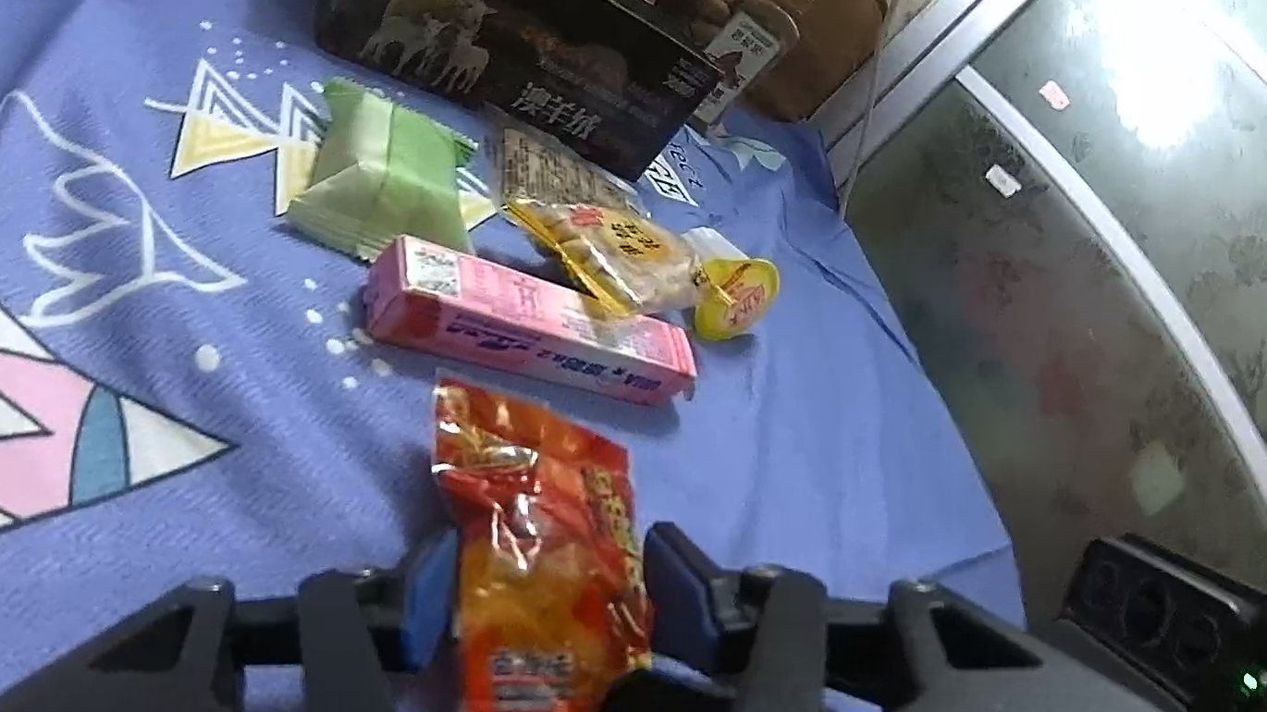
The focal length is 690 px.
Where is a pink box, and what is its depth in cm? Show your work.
Location: (530, 318)
Edge pixels: (519, 376), (543, 280)
Apparent size = sqrt((543 - 519)**2 + (376 - 280)**2) = 99 px
True size ~ 3.1 cm
Distance = focal length * true size / apparent size = 690 * 3.1 / 99 = 21.6 cm
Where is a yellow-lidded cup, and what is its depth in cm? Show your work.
Location: (737, 293)
Edge pixels: (730, 243), (739, 334)
Apparent size = sqrt((739 - 730)**2 + (334 - 243)**2) = 91 px
True size ~ 4.3 cm
Distance = focal length * true size / apparent size = 690 * 4.3 / 91 = 32.6 cm
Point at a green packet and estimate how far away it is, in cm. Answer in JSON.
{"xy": [382, 178], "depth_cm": 20.0}
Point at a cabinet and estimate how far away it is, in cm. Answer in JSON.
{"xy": [1103, 160], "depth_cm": 49.7}
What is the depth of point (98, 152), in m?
0.152
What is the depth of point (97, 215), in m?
0.142
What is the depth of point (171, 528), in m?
0.120
